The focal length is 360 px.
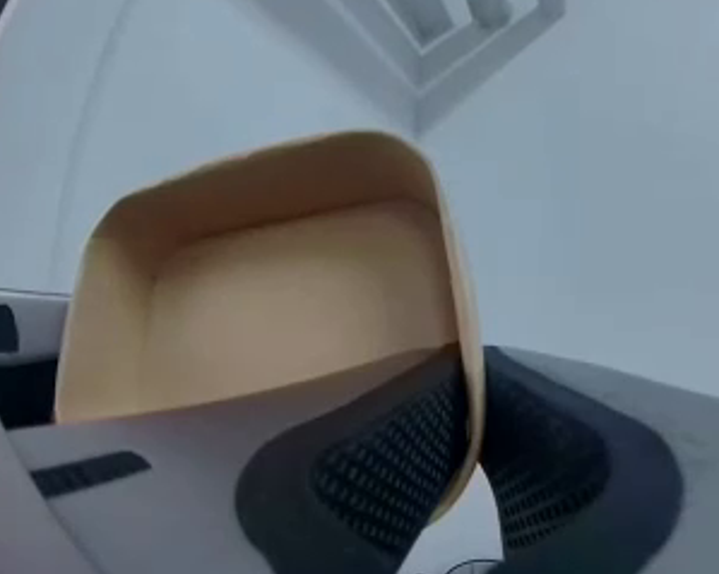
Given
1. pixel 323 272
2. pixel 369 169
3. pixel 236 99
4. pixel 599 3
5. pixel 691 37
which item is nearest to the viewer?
pixel 369 169

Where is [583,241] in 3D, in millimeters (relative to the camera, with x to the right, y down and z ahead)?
(651, -103, 943)

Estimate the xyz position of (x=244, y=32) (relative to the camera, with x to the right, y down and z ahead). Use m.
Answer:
(-0.224, -0.410, 0.529)

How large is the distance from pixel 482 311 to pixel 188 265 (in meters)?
1.041

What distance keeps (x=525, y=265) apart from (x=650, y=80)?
2.471 ft

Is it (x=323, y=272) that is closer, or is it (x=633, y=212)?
(x=323, y=272)

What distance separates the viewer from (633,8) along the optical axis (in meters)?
0.757

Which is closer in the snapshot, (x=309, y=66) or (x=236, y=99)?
(x=236, y=99)

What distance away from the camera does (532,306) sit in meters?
1.036

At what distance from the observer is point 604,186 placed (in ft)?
2.935

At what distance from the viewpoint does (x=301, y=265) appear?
164mm

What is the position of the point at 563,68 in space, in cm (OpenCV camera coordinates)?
(66.3, -70.4, 91.6)

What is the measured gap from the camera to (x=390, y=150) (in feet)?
0.416

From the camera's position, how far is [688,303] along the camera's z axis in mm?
803

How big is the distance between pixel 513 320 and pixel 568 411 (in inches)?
42.68

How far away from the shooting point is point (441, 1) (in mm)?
967

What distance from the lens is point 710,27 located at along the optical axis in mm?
627

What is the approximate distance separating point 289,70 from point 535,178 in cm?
78.8

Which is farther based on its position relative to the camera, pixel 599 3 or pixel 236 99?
pixel 599 3

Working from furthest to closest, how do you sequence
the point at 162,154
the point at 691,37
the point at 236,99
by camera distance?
the point at 691,37 → the point at 236,99 → the point at 162,154

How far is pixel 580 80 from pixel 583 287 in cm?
68.7

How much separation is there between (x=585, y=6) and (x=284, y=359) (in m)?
1.449

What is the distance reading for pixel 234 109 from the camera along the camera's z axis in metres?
0.562
